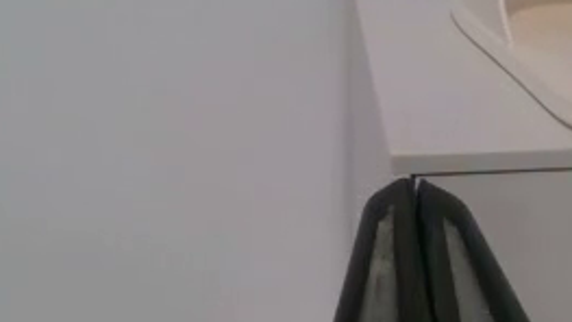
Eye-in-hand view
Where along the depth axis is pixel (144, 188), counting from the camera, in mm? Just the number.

598

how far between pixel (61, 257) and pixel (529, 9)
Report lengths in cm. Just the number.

44.0

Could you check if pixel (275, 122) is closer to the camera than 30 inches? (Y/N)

Y

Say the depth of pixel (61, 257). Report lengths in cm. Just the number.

63.0

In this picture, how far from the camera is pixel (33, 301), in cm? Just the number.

65.2

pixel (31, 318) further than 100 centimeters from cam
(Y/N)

N

